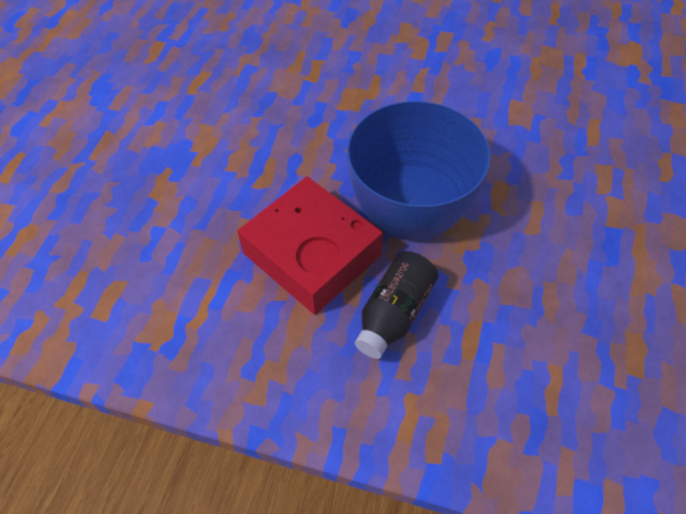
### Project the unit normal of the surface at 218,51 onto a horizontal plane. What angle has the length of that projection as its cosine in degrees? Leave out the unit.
90

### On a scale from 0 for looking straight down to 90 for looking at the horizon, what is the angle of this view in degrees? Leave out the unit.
33

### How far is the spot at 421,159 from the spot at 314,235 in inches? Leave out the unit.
8

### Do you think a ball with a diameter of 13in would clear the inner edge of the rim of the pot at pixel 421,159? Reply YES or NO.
NO

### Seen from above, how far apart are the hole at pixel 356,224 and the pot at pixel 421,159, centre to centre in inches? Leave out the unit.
4

